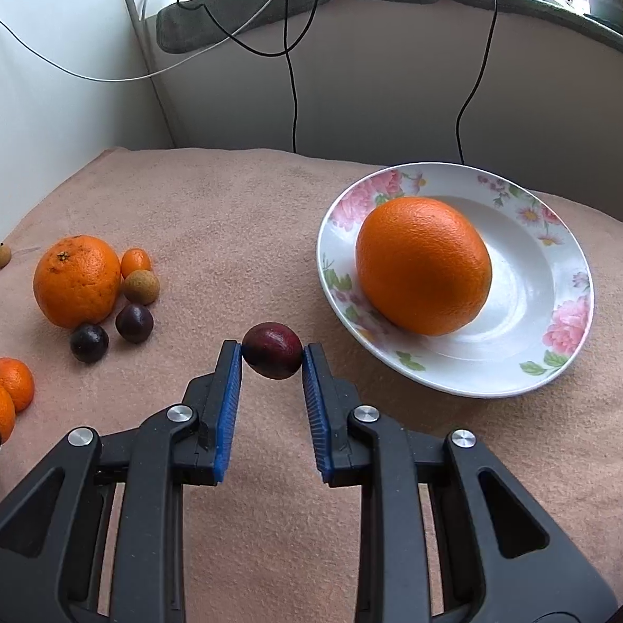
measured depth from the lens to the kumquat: 23 centimetres
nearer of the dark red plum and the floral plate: The dark red plum
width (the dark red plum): 2 centimetres
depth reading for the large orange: 13 centimetres
